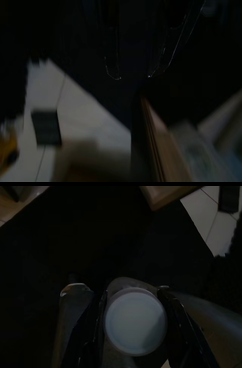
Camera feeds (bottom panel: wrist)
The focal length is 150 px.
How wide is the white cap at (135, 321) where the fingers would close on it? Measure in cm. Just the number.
3.4

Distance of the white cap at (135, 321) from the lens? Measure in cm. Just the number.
8.2

